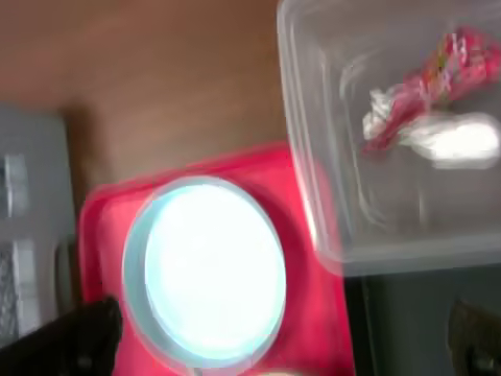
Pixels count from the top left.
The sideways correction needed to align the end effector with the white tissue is one hundred twenty-six millimetres right.
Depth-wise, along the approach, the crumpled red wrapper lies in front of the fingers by two hundred seven millimetres.
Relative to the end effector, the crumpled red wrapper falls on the right.
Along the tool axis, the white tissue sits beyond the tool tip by one hundred sixty-two millimetres.
